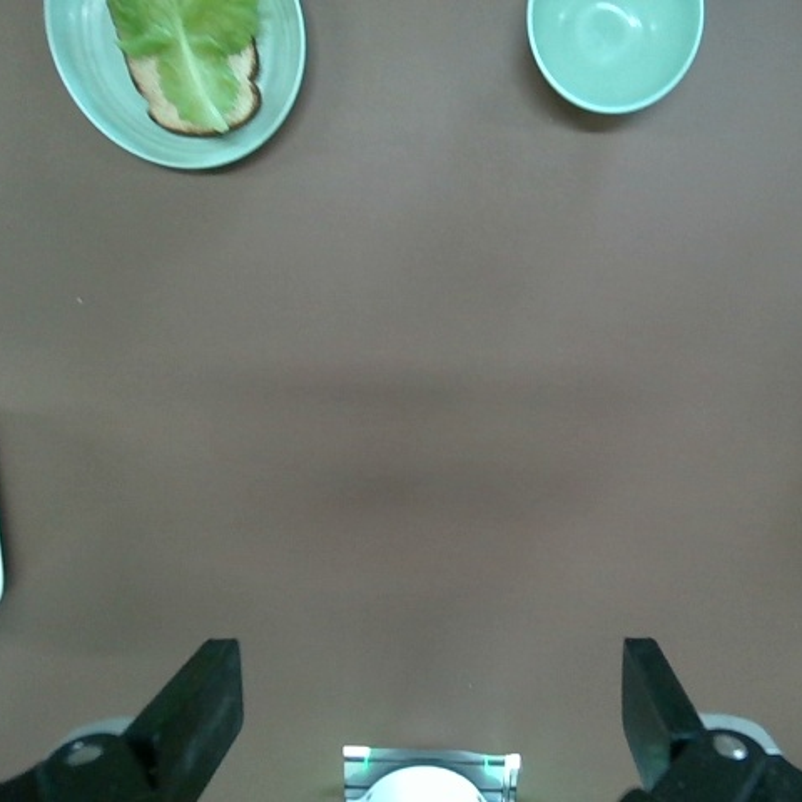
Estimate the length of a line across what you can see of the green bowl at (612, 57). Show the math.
Real span ≈ 12.3 cm
Edge pixels: (535, 56), (694, 56)
Span in pixels = 694 - 535 = 159 px
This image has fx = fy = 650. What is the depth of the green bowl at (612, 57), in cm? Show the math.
Distance = focal length · real span / span in pixels = 650 · 12.3 / 159 = 50.3 cm
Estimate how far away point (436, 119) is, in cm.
54.8
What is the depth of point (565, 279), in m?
0.586
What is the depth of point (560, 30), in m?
0.519
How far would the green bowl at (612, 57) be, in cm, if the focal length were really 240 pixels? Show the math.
Distance = focal length · real span / span in pixels = 240 · 12.3 / 159 = 18.6 cm
